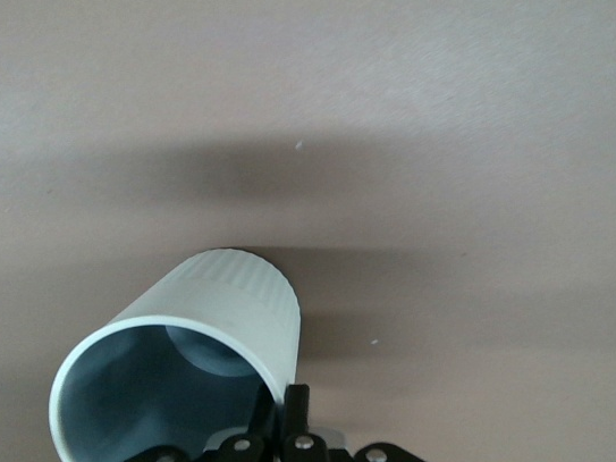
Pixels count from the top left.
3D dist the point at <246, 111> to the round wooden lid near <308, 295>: no round wooden lid visible
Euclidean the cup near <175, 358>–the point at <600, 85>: 9.6 in
